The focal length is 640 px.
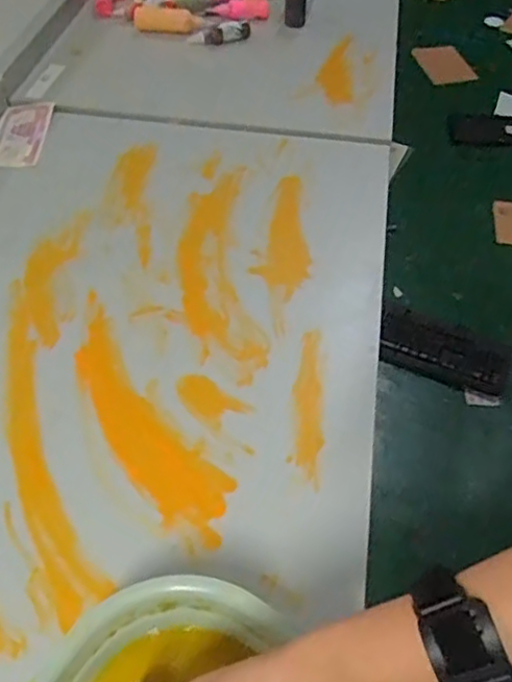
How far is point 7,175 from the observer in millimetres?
891

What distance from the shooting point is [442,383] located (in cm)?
152.9

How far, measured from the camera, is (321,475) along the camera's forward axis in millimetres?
603

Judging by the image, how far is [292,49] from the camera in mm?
1126

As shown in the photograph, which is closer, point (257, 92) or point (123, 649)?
point (123, 649)

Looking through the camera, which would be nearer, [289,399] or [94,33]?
[289,399]

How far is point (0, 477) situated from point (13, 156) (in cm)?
50.6

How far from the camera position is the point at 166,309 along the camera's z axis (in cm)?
73.8

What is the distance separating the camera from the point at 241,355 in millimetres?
696

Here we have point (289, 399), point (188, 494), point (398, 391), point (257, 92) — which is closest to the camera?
point (188, 494)

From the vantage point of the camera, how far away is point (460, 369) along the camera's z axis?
5.059 ft

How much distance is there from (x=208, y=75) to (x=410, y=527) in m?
0.952

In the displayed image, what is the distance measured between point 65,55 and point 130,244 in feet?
1.556

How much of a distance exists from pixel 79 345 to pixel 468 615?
501 millimetres

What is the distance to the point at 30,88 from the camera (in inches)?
40.23

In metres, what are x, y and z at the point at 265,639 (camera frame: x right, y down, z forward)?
(0.007, 0.211, 0.466)

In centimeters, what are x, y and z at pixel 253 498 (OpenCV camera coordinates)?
(-0.2, 14.3, 59.2)

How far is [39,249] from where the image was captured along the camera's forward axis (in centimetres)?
78.7

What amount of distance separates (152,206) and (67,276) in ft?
0.519

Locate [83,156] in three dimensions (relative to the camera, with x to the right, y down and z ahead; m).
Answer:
(-0.250, -0.268, 0.931)

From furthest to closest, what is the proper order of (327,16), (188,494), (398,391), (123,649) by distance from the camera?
(398,391) → (327,16) → (188,494) → (123,649)

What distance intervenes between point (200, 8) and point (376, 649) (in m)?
1.158

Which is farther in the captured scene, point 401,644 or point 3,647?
point 3,647
